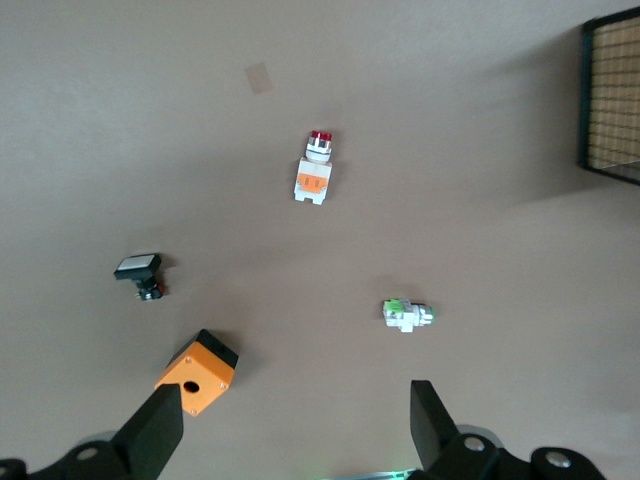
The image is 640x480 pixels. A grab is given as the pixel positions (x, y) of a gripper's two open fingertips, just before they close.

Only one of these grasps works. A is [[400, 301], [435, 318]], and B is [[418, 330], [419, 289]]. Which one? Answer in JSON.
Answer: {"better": "B", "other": "finger_hits_object"}

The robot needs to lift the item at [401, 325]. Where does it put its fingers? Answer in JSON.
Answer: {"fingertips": [[392, 292], [420, 327]]}

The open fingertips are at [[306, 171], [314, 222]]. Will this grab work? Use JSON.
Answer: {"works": false, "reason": "finger_hits_object"}

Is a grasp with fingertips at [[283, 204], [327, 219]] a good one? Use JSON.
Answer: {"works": false, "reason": "misses"}

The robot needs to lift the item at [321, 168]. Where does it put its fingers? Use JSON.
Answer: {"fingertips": [[291, 161], [339, 171]]}

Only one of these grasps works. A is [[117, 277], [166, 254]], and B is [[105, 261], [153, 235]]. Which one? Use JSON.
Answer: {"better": "A", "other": "misses"}

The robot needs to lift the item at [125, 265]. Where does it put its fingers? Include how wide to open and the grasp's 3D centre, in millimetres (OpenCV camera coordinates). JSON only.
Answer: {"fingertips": [[137, 251], [150, 302]], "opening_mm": 76, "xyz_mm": [-239, 45, 516]}

